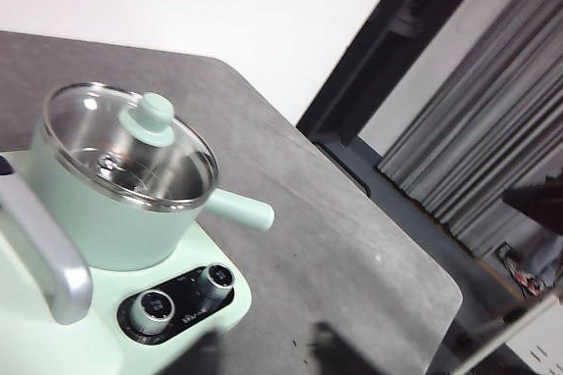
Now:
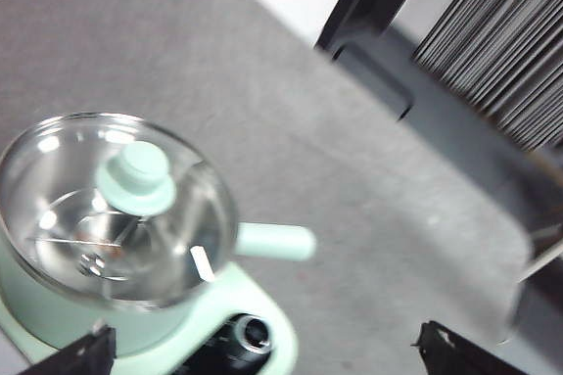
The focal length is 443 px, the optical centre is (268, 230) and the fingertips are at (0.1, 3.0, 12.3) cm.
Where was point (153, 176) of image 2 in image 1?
[164, 114]
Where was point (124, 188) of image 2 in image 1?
[140, 125]
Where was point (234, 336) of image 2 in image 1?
[203, 275]
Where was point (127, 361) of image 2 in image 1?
[115, 274]
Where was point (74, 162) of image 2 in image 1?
[101, 125]
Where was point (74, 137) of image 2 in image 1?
[105, 106]
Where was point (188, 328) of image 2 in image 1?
[166, 265]
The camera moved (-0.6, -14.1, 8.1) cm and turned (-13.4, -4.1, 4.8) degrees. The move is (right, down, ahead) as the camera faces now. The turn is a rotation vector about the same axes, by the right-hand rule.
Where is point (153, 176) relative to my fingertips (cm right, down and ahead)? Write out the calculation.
Match in image 1: (164, 114)
Lens distortion: small
With the camera's turn undone = (164, 114) rotated by (13.4, 4.1, -4.8) degrees = (174, 6)
Disparity in y = 6 - 176 = -170 px
Pixels from centre = 6 - 230 = -224 px
Depth = (focal length × move down - pixels from centre × move ahead) / disparity = (443 × (-14.1) - (-224) × 8.1) / (-170) = (-6246.3 - (-1814.4)) / (-170) = -4431.9 / (-170) = 26.1 cm
Right of the camera = (x - centre x) × depth / focal length = (153 - 268) × 26.1 / 443 = -6.8 cm
Down from the camera = (y - centre y) × depth / focal length = (176 - 230) × 26.1 / 443 = -3.2 cm
From the fingertips = (right, down, depth) - fingertips = (-6.8, -3.2, 26.1) - (0.1, 3.0, 12.3) = (-6.9, -6.2, 13.8) cm
If I closed now, would that point be between the fingertips? no
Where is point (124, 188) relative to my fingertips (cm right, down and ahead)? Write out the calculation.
Match in image 1: (140, 125)
Lens distortion: small
With the camera's turn undone = (140, 125) rotated by (13.4, 4.1, -4.8) degrees = (151, 21)
Disparity in y = 21 - 188 = -167 px
Pixels from centre = 21 - 230 = -209 px
Depth = (focal length × move down - pixels from centre × move ahead) / disparity = (443 × (-14.1) - (-209) × 8.1) / (-167) = (-6246.3 - (-1692.9)) / (-167) = -4553.4 / (-167) = 27.3 cm
Right of the camera = (x - centre x) × depth / focal length = (124 - 268) × 27.3 / 443 = -8.9 cm
Down from the camera = (y - centre y) × depth / focal length = (188 - 230) × 27.3 / 443 = -2.6 cm
From the fingertips = (right, down, depth) - fingertips = (-8.9, -2.6, 27.3) - (0.1, 3.0, 12.3) = (-9.0, -5.6, 15.0) cm
If I closed now, would that point be between the fingertips? no
